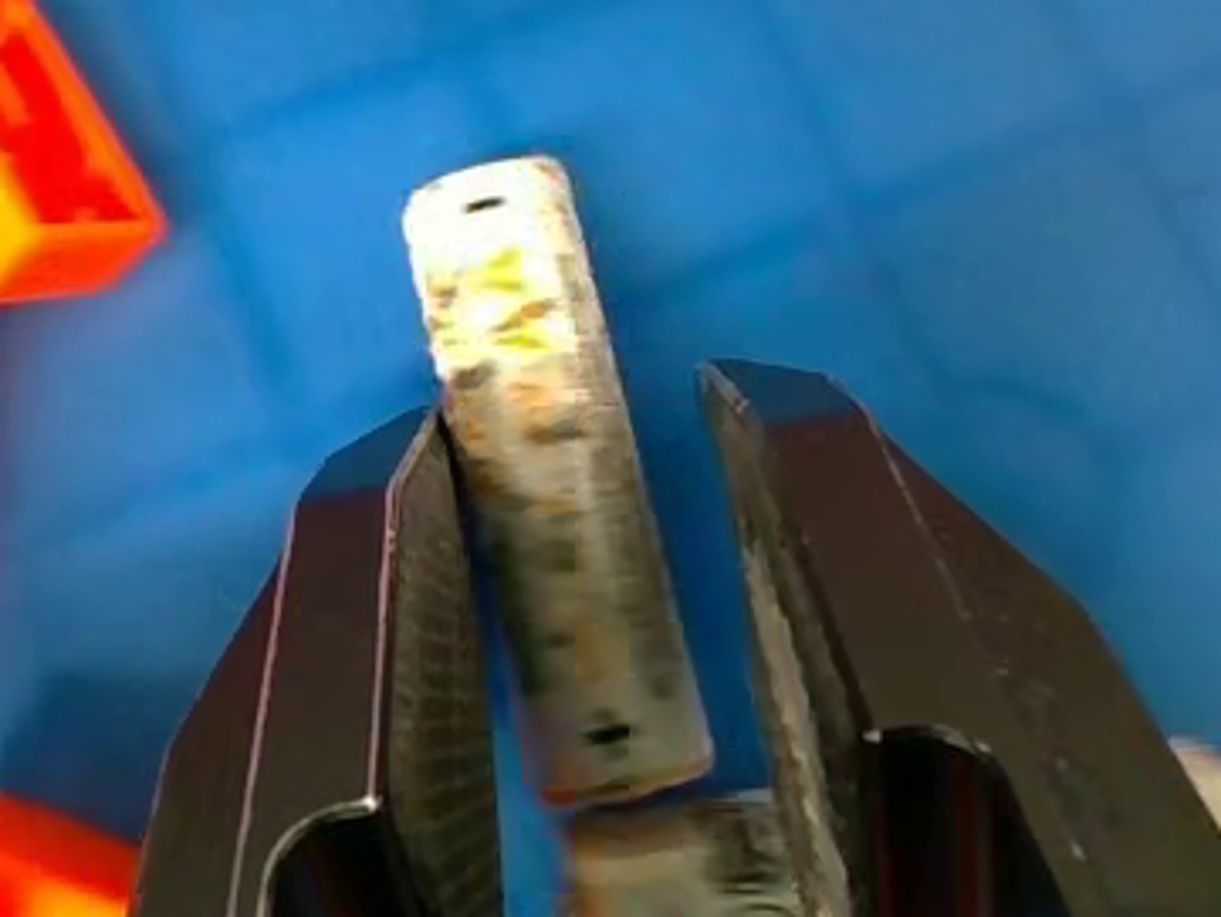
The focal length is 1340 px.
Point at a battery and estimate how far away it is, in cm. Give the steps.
Pixel: (539, 421)
Edges: (474, 167), (633, 797)
Apparent span = √((633 - 474)² + (797 - 167)²) = 650 px
Actual span ≈ 5.0 cm
Distance from the camera = focal length × actual span / apparent span = 1340 × 5.0 / 650 = 10.3 cm
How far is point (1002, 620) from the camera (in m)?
0.069
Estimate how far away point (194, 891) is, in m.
0.063
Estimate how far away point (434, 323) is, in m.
0.107
